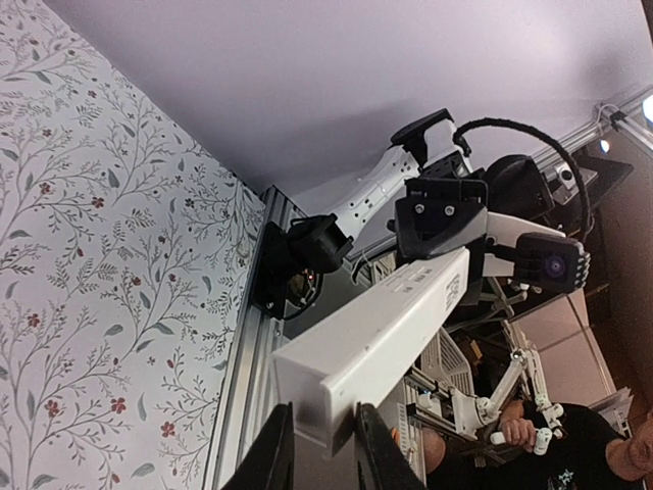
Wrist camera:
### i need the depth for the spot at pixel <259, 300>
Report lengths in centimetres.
54.1 centimetres.

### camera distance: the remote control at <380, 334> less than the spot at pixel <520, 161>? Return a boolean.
True

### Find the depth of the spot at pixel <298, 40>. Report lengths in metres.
0.540 metres.

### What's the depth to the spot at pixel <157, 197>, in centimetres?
47.3 centimetres.

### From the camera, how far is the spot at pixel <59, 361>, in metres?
0.261 metres.

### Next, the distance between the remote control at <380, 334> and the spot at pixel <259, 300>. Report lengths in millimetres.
457 millimetres.

